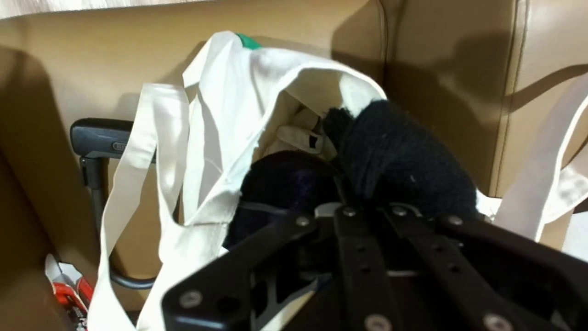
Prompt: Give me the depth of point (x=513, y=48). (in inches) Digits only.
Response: 10.2

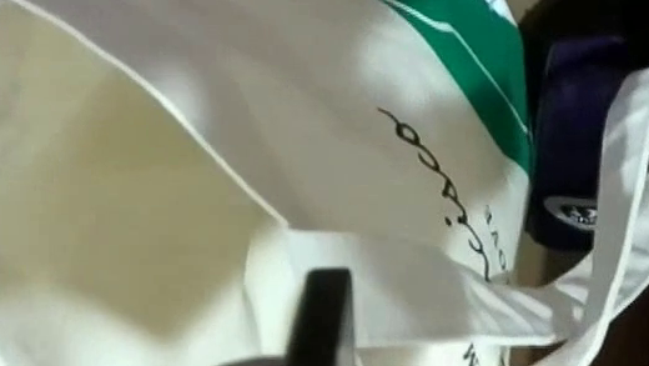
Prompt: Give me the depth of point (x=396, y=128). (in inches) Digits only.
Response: 12.7

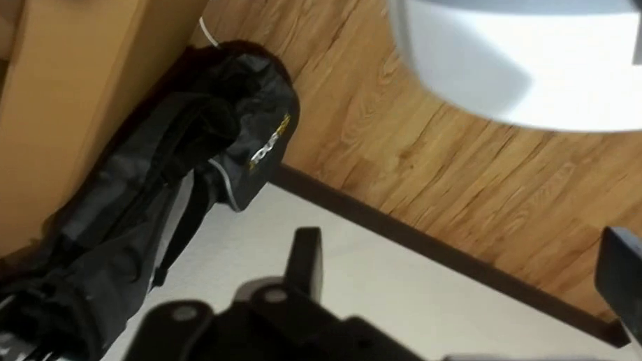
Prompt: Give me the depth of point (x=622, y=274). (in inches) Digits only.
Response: 5.4

